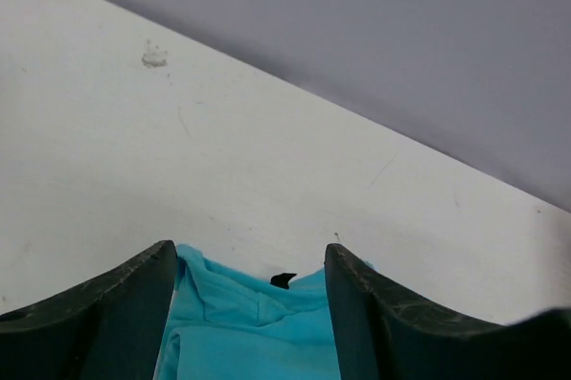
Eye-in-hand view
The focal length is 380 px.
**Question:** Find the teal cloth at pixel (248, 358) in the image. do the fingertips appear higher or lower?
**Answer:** higher

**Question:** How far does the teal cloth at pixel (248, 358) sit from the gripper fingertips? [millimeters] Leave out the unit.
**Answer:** 154

